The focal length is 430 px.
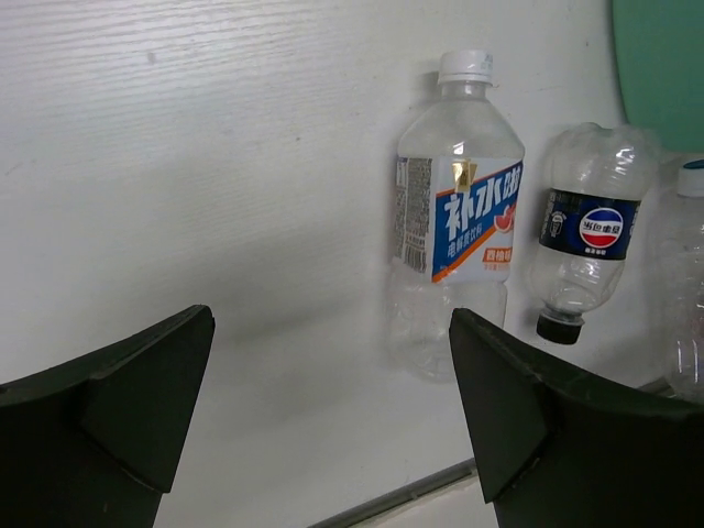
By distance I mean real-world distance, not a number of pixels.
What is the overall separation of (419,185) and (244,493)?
0.257m

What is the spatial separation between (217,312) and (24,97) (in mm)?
154

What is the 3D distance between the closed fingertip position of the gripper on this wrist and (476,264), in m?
0.129

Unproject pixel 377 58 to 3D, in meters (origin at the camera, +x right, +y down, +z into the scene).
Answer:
(0.021, -0.129, 0.264)

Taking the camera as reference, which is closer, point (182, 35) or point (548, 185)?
point (182, 35)

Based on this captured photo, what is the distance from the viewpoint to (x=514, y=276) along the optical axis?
33.8 centimetres

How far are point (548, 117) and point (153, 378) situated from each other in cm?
31.2

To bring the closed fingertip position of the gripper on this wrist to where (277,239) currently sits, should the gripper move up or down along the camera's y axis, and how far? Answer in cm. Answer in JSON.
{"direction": "up", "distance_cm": 3.5}

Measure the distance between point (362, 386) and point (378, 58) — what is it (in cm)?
22.6

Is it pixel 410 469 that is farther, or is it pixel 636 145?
pixel 410 469

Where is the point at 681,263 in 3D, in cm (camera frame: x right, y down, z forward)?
(28.9, -0.4, 36.5)

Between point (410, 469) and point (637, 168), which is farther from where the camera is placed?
point (410, 469)

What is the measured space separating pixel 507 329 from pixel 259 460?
219 mm

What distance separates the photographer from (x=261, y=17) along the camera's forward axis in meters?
0.240

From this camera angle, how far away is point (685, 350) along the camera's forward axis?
0.399 meters

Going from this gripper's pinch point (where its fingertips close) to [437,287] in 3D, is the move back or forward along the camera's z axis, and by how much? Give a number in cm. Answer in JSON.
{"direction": "forward", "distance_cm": 10.3}

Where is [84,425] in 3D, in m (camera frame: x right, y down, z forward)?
(-0.048, 0.029, 0.079)

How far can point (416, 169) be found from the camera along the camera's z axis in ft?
0.816

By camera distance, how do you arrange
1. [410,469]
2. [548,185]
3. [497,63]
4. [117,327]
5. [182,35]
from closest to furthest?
1. [182,35]
2. [117,327]
3. [497,63]
4. [548,185]
5. [410,469]

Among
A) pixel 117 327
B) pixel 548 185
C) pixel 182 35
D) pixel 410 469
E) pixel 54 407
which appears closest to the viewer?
pixel 54 407

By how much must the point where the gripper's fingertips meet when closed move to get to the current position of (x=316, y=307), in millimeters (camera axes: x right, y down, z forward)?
(-13, 10, 147)

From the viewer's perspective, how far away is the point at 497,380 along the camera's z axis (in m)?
0.104

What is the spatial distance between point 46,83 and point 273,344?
0.196m

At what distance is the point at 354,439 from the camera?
0.336 metres

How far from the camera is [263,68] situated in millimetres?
247

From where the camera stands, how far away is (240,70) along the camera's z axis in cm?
24.4

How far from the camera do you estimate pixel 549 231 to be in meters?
0.304
